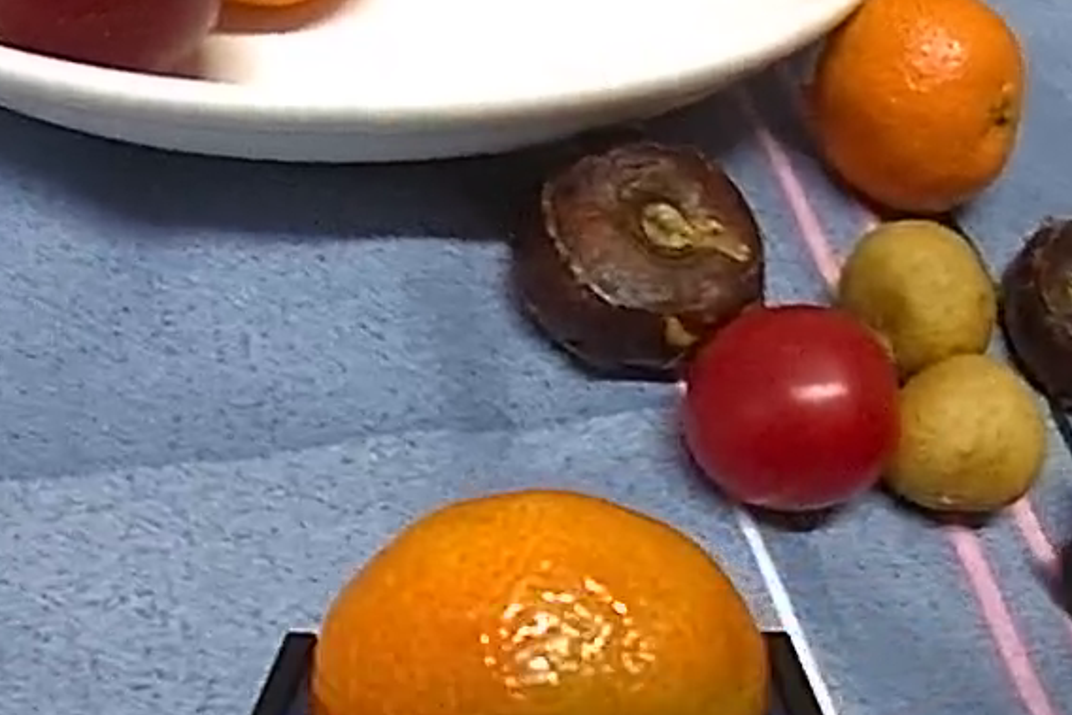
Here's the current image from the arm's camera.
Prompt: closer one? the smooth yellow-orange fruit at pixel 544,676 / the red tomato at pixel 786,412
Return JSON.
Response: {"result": "smooth yellow-orange fruit"}

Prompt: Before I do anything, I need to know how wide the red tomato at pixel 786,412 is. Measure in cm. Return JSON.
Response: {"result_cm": 3.2}

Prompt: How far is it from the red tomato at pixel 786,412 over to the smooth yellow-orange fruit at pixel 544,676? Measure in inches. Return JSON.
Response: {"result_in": 3.0}

